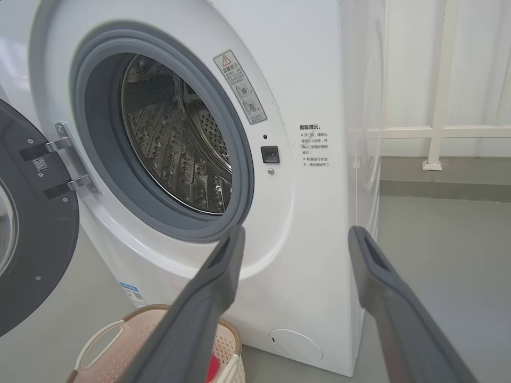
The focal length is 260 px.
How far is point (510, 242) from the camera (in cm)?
71.1
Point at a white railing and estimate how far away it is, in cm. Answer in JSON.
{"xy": [436, 132], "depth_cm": 89.8}
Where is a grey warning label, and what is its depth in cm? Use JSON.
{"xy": [225, 60], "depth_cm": 27.3}
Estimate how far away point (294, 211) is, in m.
0.318
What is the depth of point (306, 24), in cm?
21.4
